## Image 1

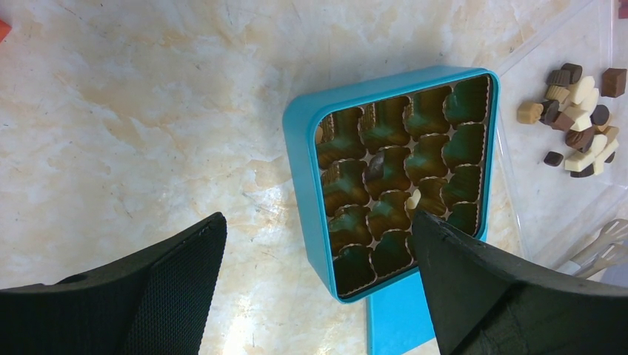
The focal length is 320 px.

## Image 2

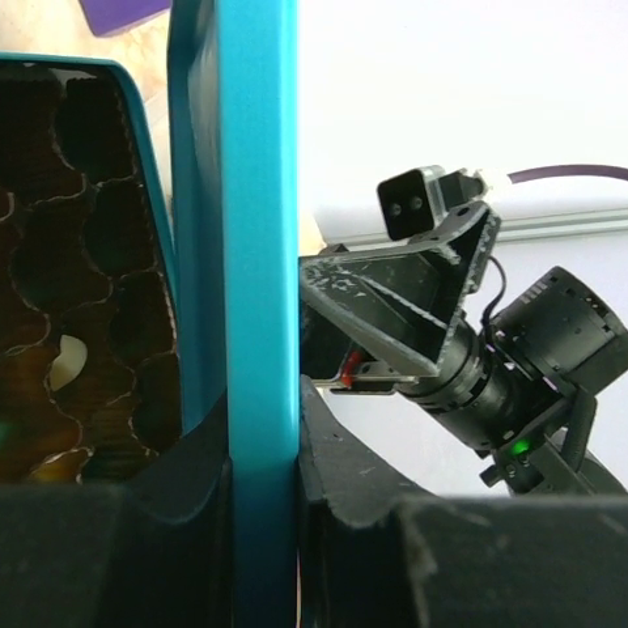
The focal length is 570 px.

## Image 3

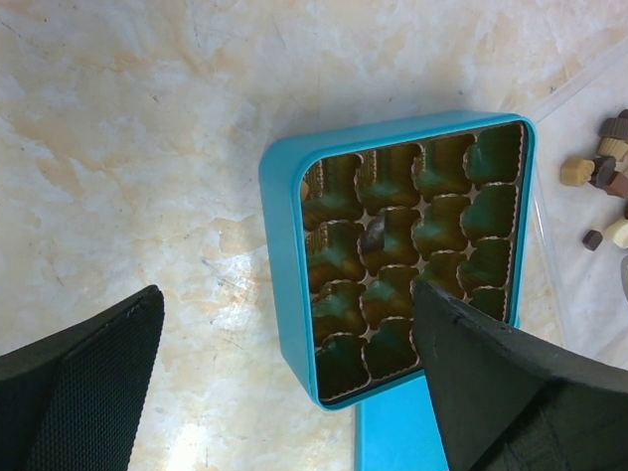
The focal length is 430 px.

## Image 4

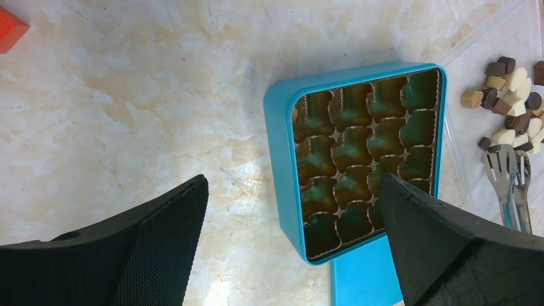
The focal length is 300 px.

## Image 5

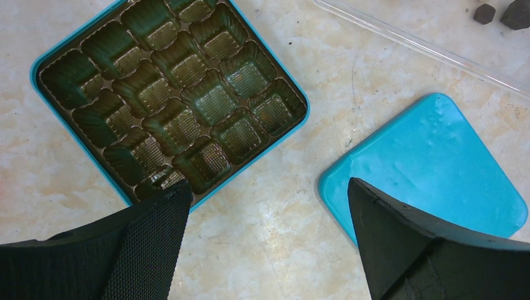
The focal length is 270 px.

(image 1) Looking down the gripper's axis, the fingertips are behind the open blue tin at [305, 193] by 8.0 centimetres.
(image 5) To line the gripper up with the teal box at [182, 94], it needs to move 9.0 centimetres left.
